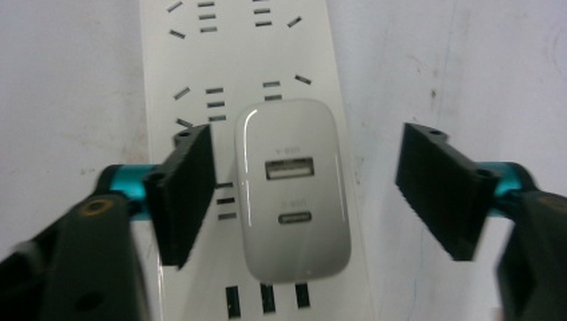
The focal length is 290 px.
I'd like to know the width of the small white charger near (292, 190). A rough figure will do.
Around 0.03 m, I'd say.
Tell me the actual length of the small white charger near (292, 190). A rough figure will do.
0.05 m, roughly.
